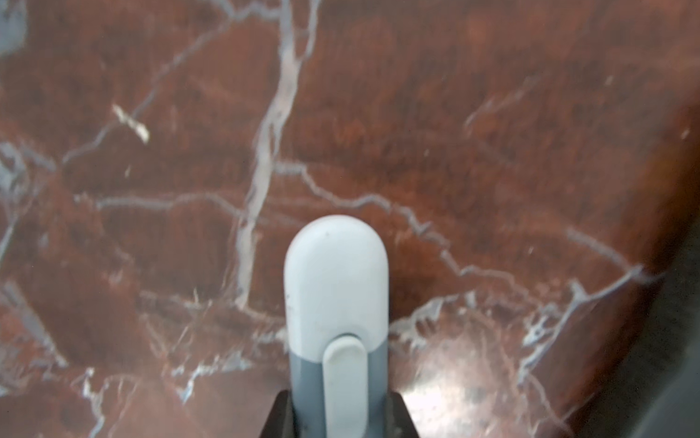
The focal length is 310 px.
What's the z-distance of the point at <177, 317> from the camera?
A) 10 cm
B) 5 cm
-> A
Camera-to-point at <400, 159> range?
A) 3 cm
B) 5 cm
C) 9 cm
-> C
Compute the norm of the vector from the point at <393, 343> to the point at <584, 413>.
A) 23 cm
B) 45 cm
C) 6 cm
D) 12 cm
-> C
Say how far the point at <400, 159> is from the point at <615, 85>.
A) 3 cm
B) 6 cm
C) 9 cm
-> B
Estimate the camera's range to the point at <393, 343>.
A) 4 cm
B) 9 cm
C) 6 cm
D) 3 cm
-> B
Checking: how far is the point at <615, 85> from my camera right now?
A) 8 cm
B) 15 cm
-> A
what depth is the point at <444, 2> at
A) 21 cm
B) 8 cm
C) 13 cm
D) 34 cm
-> B
